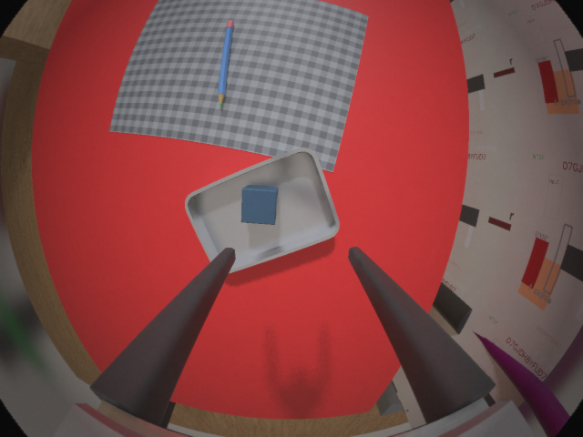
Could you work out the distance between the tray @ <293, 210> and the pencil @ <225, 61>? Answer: 21.5 centimeters
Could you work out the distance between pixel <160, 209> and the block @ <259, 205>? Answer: 15.6 centimeters
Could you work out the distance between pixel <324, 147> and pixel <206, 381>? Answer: 53.1 centimeters
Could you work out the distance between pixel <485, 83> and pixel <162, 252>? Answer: 71.7 centimeters
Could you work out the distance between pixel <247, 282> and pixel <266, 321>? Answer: 8.0 centimeters
